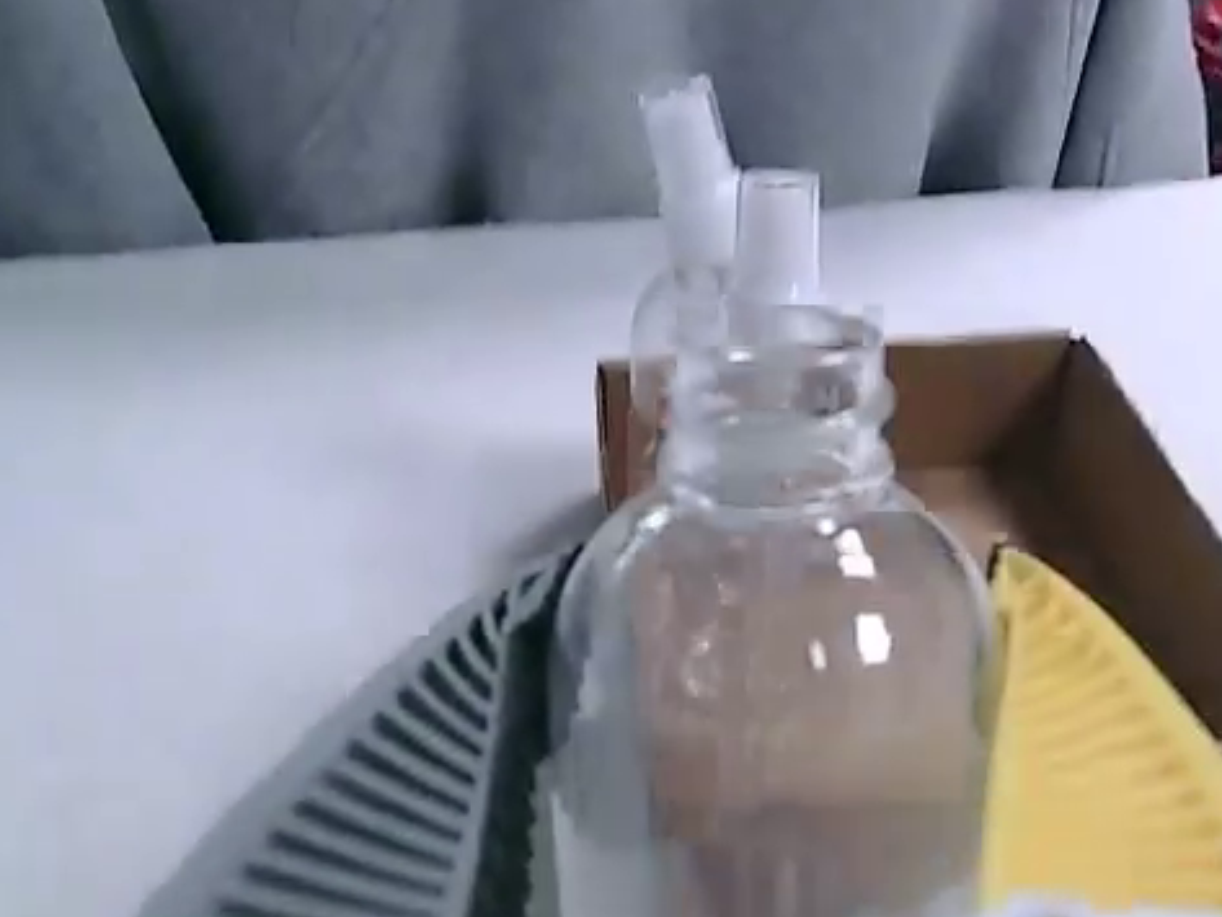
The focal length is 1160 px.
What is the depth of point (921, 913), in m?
0.102
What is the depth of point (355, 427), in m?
0.390
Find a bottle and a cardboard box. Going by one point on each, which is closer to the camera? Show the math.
Bottle: at (773, 654), depth: about 10.0 cm
Cardboard box: at (1019, 437), depth: about 39.9 cm
Compare the depths: 10.0 < 39.9
Answer: bottle
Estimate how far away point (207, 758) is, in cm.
29.4
